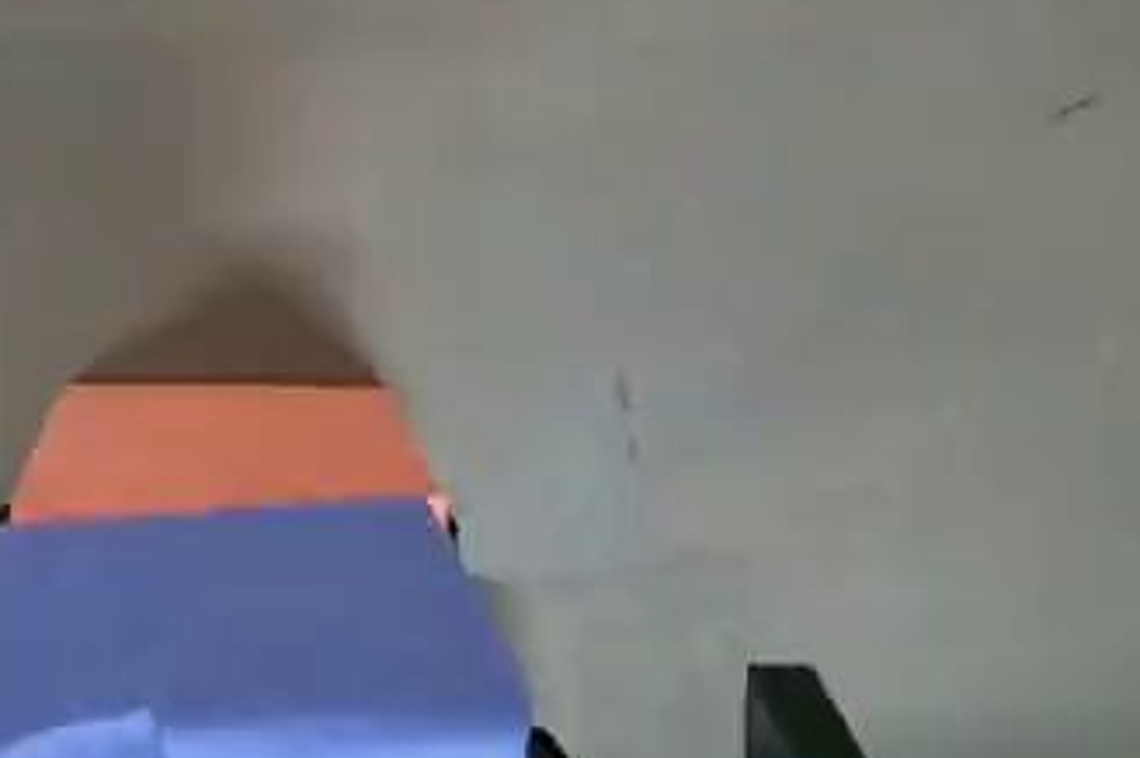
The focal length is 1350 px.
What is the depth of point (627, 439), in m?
0.258
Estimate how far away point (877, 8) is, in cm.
25.4
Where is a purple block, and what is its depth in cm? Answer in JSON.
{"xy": [224, 745], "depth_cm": 11.5}
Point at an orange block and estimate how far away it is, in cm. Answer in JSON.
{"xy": [130, 450], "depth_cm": 19.7}
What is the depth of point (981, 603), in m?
0.273
